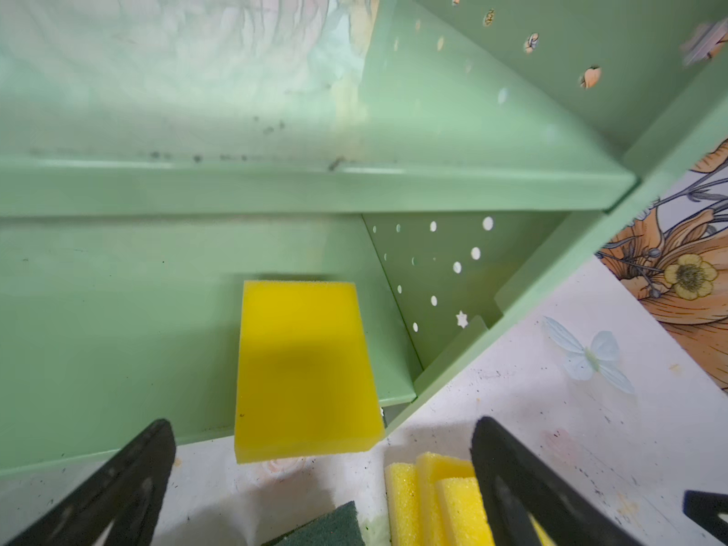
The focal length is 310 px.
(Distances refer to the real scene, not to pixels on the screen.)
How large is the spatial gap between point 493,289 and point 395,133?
9.8cm

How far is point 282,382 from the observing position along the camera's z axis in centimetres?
15.0

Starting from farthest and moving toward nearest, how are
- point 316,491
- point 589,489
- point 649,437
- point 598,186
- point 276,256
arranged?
1. point 649,437
2. point 589,489
3. point 316,491
4. point 276,256
5. point 598,186

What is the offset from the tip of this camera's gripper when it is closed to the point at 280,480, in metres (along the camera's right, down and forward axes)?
(-0.058, 0.115, 0.161)

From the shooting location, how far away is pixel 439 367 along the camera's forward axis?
17.6 cm

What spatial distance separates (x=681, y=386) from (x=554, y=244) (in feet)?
1.65

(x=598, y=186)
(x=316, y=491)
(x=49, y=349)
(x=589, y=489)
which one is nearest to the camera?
(x=598, y=186)

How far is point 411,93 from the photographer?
0.09 meters

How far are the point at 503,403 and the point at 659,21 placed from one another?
34.5 cm

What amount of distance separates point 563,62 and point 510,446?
115mm

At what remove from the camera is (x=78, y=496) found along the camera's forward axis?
0.06m

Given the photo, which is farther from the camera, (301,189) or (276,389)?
(276,389)

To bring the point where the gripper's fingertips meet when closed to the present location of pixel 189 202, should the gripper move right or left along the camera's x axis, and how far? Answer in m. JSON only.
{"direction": "left", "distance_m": 0.020}

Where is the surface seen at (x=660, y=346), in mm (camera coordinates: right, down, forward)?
(410, 95, 493)

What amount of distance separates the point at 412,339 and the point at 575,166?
0.15m

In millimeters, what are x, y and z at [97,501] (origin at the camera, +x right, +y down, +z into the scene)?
(-57, 45, 59)

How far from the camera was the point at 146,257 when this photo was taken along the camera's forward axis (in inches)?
7.86

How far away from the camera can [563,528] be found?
69mm

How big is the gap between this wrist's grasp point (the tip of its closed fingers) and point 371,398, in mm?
68

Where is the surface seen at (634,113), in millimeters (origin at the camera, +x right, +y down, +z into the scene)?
(73, -41, 93)

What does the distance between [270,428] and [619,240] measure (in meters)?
0.72

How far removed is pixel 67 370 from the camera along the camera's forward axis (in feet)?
0.48

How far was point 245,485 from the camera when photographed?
9.68 inches

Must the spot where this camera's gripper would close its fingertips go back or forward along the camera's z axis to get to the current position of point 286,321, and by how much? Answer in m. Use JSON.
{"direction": "forward", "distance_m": 0.075}

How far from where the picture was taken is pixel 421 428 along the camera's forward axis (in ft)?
1.05

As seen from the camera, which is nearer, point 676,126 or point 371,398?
point 676,126

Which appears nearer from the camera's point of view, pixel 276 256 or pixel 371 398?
pixel 371 398
